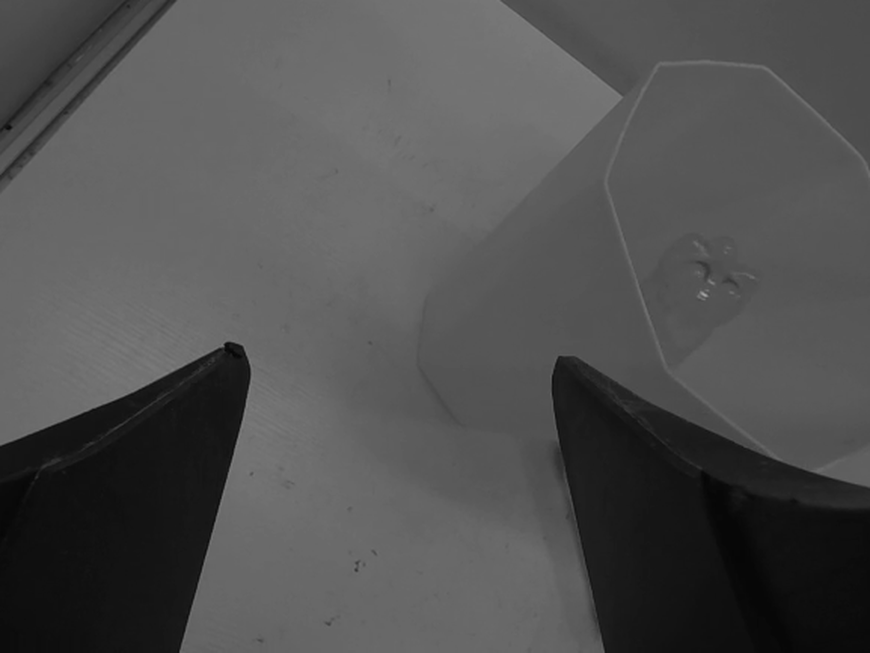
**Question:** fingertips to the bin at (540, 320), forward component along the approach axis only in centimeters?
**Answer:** About 11.0 cm along the axis.

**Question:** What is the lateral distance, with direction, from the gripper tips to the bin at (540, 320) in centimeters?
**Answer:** Looks like 6.9 cm right.

